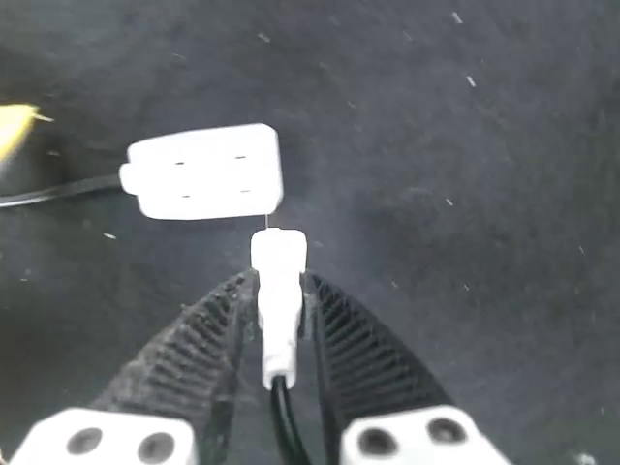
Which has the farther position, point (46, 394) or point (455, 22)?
point (46, 394)

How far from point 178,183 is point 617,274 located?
0.585 ft

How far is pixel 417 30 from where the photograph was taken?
153mm

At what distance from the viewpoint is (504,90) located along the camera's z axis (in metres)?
0.159

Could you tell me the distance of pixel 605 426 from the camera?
0.681ft

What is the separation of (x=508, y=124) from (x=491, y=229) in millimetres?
41

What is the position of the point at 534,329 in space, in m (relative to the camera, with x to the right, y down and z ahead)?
(0.099, 0.045, 0.191)

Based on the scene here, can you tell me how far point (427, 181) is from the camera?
6.71 inches

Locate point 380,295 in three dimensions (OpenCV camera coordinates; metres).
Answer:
(0.032, 0.030, 0.187)

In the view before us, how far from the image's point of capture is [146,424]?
7.6 cm

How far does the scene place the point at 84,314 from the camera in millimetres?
193

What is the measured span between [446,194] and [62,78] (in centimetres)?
14.8

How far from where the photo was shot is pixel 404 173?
0.556 ft

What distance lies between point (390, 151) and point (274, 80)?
50 mm

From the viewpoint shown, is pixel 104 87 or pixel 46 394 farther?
pixel 46 394

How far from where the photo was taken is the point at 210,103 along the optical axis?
16.1cm

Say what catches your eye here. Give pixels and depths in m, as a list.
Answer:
- white outlet socket block [205,171]: 0.149 m
- white two-prong plug [278,254]: 0.135 m

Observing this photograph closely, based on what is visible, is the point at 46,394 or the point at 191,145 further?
the point at 46,394
